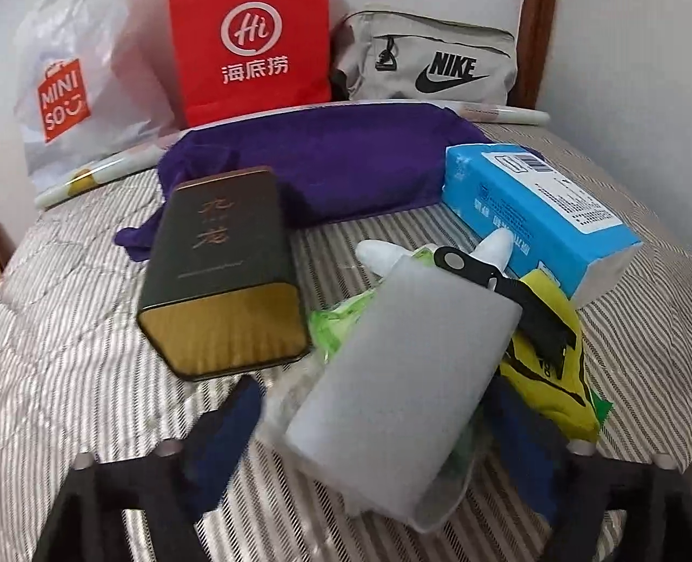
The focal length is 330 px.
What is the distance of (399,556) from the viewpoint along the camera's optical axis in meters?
0.106

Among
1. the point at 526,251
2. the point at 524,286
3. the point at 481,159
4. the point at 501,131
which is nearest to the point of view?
the point at 524,286

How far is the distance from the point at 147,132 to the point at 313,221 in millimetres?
319

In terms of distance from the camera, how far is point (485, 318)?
102 millimetres

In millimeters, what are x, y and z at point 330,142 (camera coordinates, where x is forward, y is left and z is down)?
(382, 21, -169)

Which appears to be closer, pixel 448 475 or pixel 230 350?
pixel 448 475

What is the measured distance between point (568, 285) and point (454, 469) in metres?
0.135

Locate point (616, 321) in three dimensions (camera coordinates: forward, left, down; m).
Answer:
(0.189, -0.204, 0.030)

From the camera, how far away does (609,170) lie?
1.629 ft

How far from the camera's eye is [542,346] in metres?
0.144

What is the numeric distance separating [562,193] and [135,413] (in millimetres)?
319

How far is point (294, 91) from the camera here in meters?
0.438

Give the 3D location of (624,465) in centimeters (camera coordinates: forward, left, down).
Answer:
(5.0, -6.8, 4.6)

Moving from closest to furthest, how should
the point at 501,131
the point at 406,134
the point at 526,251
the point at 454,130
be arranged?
the point at 526,251 < the point at 454,130 < the point at 406,134 < the point at 501,131

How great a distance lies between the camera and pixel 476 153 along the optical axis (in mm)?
241

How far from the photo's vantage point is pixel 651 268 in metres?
0.233

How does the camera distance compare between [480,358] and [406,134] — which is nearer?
[480,358]

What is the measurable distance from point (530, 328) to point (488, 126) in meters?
0.457

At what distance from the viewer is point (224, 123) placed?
1.219 feet

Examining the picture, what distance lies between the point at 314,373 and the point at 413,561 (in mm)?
110

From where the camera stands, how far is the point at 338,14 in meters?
0.445

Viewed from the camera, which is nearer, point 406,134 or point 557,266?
point 557,266

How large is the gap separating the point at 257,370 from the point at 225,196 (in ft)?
0.338
